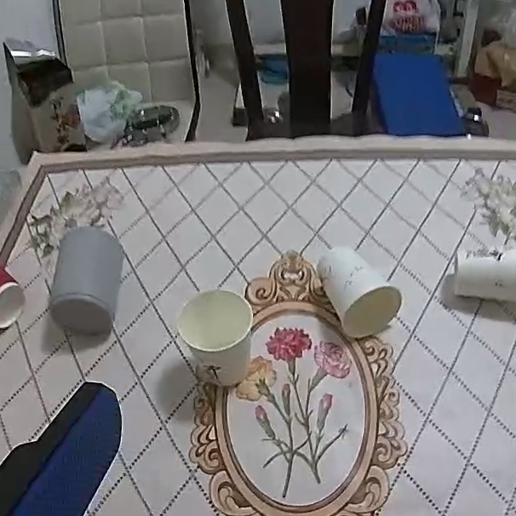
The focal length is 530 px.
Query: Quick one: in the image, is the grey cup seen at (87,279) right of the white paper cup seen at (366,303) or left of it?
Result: left
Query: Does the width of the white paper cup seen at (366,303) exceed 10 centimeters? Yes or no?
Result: no
